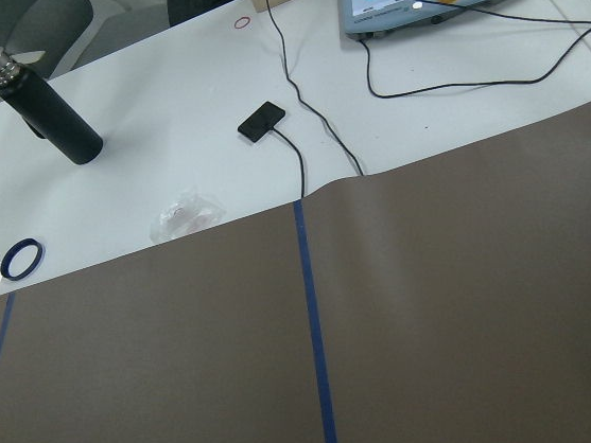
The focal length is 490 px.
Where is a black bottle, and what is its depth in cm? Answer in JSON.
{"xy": [23, 90], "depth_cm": 81.8}
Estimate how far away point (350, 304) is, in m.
0.47
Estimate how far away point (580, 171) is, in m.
0.45
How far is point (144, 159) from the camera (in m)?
0.88
